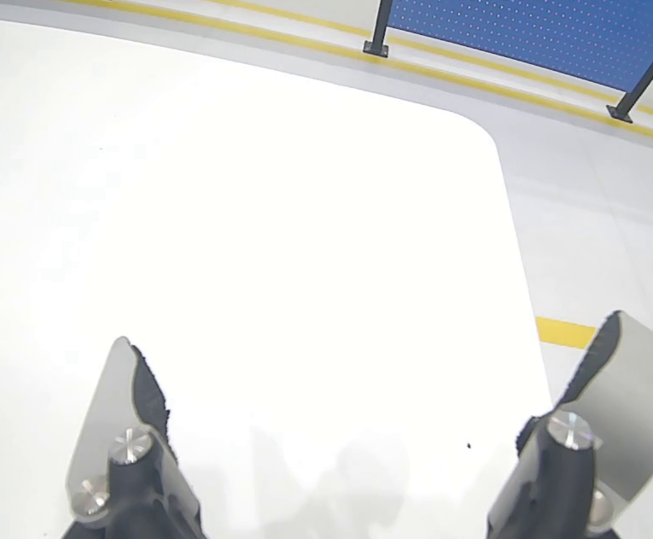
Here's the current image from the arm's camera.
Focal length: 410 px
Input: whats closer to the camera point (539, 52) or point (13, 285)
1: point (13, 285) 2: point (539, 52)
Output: 1: point (13, 285)
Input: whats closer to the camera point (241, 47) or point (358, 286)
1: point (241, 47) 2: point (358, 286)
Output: 2: point (358, 286)
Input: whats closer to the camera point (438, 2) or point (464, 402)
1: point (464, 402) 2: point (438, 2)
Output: 1: point (464, 402)
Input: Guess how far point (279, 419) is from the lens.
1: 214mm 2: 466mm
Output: 1: 214mm
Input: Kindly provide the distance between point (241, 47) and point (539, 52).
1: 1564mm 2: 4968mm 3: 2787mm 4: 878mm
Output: 1: 1564mm
